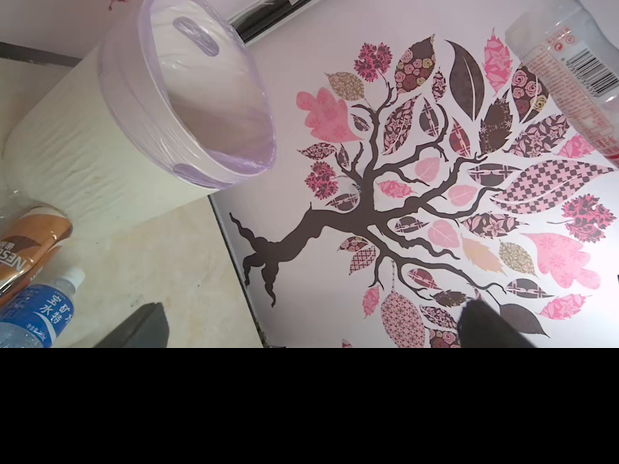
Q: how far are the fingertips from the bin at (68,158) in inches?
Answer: 16.1 inches.
